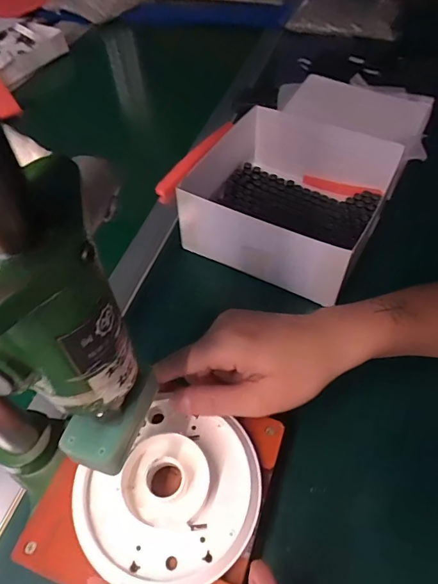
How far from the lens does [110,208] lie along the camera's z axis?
0.206 metres

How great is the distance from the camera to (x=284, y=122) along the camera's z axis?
1.738 feet

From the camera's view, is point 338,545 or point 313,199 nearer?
point 338,545

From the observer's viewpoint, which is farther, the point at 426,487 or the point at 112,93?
the point at 112,93

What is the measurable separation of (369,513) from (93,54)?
1.217 metres

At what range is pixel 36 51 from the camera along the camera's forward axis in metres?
0.831

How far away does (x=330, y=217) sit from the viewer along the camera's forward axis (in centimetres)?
52.7

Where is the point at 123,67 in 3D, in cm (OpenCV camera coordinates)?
(-30.1, -70.5, 129.9)

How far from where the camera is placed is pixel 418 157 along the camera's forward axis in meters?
0.557

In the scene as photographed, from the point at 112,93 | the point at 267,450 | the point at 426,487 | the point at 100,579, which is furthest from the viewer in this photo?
the point at 112,93

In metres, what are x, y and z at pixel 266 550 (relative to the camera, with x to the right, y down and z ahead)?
(0.039, 0.209, 0.334)

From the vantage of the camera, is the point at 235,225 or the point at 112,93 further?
the point at 112,93

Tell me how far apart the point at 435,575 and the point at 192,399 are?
0.238 m

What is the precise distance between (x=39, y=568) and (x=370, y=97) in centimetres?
75.5

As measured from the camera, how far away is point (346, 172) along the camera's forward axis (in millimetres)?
561

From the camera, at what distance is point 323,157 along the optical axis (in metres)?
0.553

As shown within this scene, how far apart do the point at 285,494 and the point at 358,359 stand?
0.134 meters

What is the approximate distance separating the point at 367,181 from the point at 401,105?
0.227 metres

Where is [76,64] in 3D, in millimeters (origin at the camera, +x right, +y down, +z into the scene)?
(-366, -584, 1063)

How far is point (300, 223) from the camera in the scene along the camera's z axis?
0.527 meters

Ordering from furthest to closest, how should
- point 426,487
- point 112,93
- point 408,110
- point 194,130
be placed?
point 194,130 > point 112,93 > point 408,110 > point 426,487

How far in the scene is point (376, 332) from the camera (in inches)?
12.68
